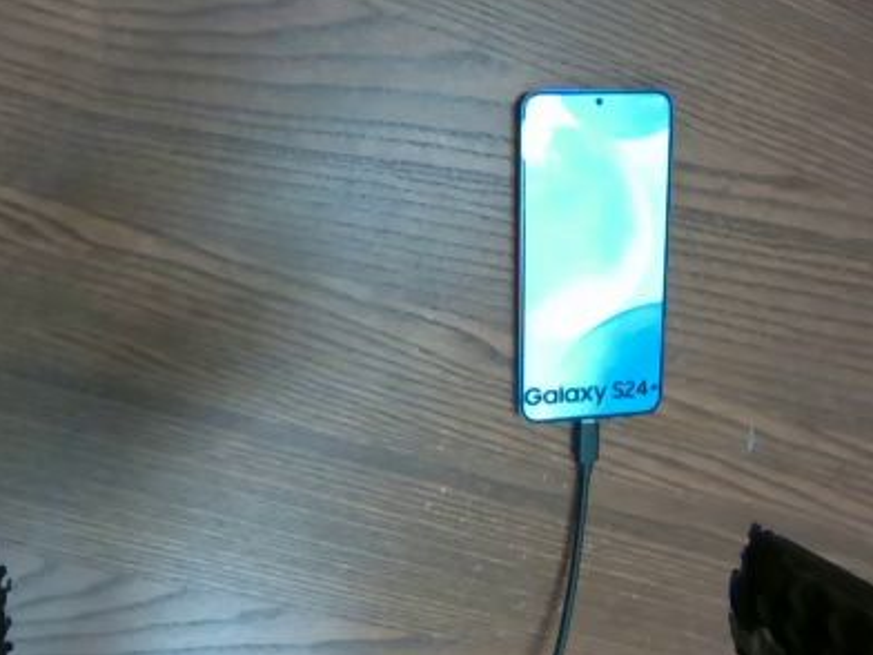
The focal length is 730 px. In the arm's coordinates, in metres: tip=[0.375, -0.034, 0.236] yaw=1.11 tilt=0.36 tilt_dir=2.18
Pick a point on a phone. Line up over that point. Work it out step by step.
Phone: at (597, 132)
Going straight down, the gripper lands at: (252, 316)
Gap right in the picture: about 0.159 m
Gap up in the picture: about 0.087 m
Picture right, in the arm's axes = (cos(yaw), sin(yaw)) = (cos(1.11), sin(1.11)) = (0.445, 0.896)
Picture up, in the arm's axes = (-sin(yaw), cos(yaw)) = (-0.896, 0.445)
Move = gap right * picture right + gap up * picture up = 0.159 * (0.445, 0.896) + 0.087 * (-0.896, 0.445) = (-0.007, 0.181) m
Target = tip + move = (0.375, -0.034) + (-0.007, 0.181) = (0.368, 0.147) m
Length of the move = sqrt((-0.007)^2 + 0.181^2) = 0.181 m
Lined up before the move (within 0.02 m)? 0.181 >= 0.02, so no
